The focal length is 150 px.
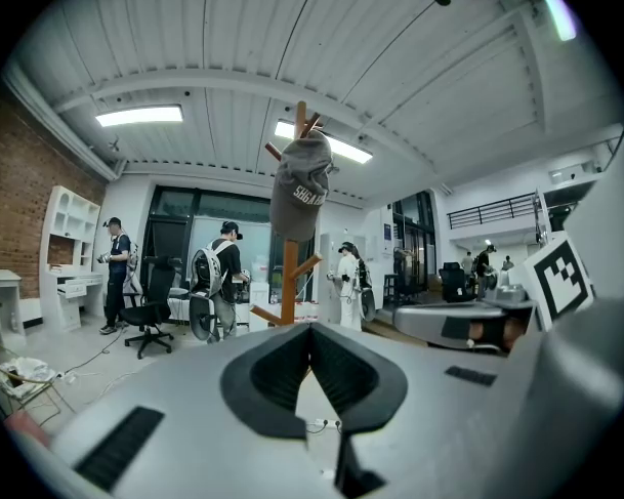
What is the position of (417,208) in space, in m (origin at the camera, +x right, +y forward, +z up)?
(4.185, 5.382, 1.618)

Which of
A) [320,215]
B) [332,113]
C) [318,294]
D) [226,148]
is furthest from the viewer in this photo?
[320,215]

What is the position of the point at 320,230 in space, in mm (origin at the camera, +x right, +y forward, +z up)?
(170, 3160, 403)

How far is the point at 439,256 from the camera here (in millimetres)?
5177

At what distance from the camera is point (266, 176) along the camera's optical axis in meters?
2.688

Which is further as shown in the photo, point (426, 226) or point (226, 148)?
point (426, 226)

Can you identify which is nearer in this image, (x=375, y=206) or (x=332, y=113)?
(x=332, y=113)

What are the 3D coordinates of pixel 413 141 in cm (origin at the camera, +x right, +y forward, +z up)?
(138.8, 164.0, 145.3)

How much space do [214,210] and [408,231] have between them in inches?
219.50

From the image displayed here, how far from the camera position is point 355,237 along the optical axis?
295.1 cm

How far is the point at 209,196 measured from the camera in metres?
2.589

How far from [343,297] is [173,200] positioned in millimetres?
3519

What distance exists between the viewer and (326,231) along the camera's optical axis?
319.7 centimetres

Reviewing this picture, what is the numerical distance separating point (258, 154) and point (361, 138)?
4.924ft

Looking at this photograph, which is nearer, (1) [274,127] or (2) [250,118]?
(2) [250,118]

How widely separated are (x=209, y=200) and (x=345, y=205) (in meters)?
2.928

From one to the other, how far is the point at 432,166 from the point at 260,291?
3384mm

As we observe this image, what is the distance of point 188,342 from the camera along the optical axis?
1.525 metres

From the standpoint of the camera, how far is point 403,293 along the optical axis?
143.13 inches

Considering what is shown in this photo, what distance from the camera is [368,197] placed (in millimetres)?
3464

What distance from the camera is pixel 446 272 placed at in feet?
7.489

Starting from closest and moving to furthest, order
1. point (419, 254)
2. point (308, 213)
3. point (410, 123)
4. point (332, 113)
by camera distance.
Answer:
point (308, 213)
point (332, 113)
point (410, 123)
point (419, 254)

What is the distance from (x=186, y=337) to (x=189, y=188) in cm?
269.9
